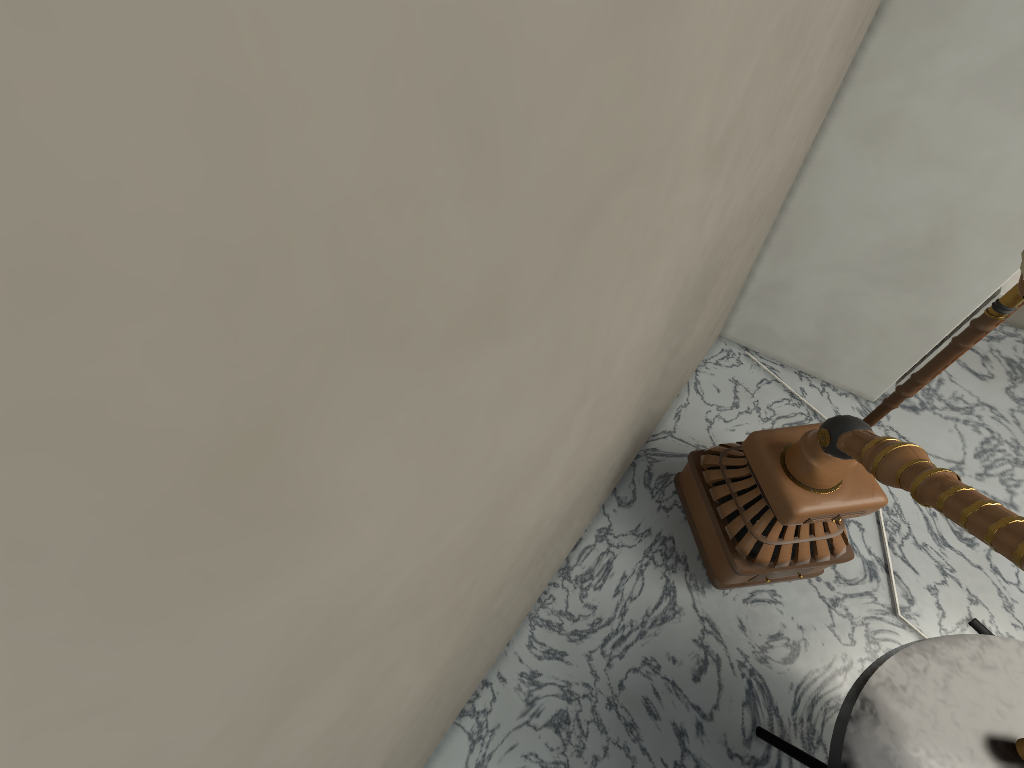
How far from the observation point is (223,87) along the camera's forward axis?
191 millimetres

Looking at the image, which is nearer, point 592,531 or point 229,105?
point 229,105

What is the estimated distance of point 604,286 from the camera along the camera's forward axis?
2.293 ft

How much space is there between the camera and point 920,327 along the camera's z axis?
213.3 cm

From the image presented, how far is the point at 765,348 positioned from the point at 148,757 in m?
3.163

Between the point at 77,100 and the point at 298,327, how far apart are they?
5.58 inches

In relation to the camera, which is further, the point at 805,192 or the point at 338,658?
the point at 805,192

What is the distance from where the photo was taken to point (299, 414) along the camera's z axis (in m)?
0.317

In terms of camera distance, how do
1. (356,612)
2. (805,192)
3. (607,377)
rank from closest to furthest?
1. (356,612)
2. (607,377)
3. (805,192)

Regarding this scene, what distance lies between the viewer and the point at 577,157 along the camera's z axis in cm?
44.9

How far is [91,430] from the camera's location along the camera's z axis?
0.215 meters

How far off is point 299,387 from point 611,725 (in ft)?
6.735

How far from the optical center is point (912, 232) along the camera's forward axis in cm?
190.8

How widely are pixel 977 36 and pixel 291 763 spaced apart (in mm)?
2736

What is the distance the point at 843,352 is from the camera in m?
2.463

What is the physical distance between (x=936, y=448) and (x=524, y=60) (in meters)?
3.168

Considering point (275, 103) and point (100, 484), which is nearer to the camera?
point (275, 103)

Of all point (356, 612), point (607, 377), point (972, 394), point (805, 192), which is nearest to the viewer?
point (356, 612)

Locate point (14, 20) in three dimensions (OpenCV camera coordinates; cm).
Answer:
(-16.5, -12.1, 14.0)

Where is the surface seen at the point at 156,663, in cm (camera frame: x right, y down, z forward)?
(-27.2, 21.4, 32.4)

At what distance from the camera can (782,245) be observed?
2.292 m

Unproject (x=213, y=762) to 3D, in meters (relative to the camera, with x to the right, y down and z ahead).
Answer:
(-0.321, 0.407, 0.454)

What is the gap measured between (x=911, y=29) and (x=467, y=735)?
317.7 centimetres
